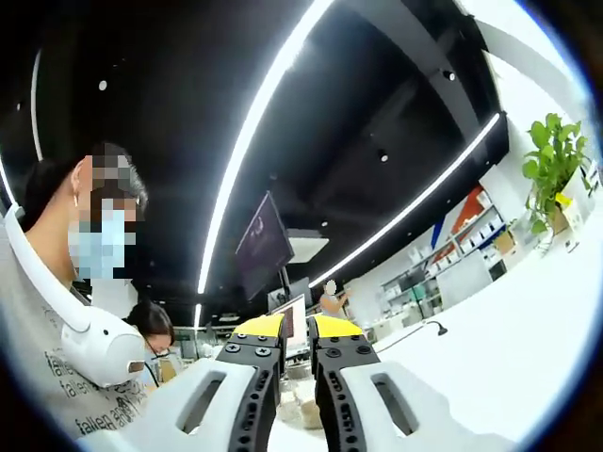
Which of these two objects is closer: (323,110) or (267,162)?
(323,110)

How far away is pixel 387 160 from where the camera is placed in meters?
2.87

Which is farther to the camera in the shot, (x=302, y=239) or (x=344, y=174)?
(x=302, y=239)

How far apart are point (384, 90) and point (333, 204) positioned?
82.51 inches

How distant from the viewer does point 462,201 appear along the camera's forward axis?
401.4 centimetres

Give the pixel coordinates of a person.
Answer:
[38,325]

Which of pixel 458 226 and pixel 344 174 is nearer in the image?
pixel 344 174

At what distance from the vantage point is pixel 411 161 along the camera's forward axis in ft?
9.73

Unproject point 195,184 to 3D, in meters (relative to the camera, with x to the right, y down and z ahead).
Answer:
(-1.431, -0.570, 2.456)

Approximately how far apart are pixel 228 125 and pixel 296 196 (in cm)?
153.9

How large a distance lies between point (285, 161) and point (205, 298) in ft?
15.15

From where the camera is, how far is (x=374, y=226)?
14.165 feet

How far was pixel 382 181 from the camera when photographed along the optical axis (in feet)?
10.59

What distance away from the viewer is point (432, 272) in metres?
4.34

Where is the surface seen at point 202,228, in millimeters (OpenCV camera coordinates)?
(-1660, 54, 3138)

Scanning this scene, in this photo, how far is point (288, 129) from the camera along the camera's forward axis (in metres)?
2.19

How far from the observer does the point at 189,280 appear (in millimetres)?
4301

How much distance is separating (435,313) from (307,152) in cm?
486.7
